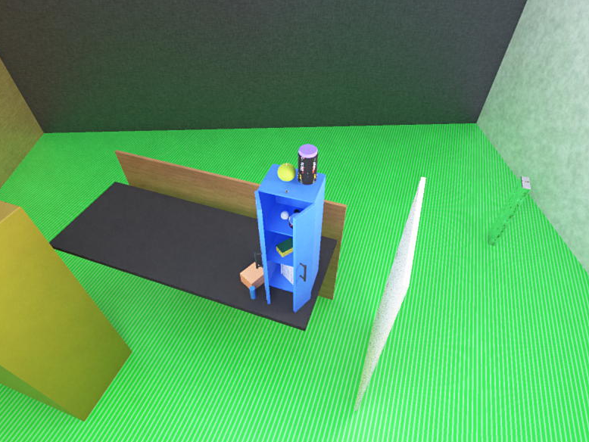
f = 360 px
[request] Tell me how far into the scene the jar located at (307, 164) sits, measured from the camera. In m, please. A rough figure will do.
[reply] 1.4 m
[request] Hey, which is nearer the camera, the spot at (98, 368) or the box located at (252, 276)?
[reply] the box located at (252, 276)
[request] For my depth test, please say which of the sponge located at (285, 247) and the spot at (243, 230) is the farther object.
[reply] the spot at (243, 230)
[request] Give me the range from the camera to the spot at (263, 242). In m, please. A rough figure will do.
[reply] 1.5 m
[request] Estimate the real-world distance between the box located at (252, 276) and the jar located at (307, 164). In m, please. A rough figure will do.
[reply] 0.8 m
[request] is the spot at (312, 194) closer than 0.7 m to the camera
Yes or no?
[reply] no
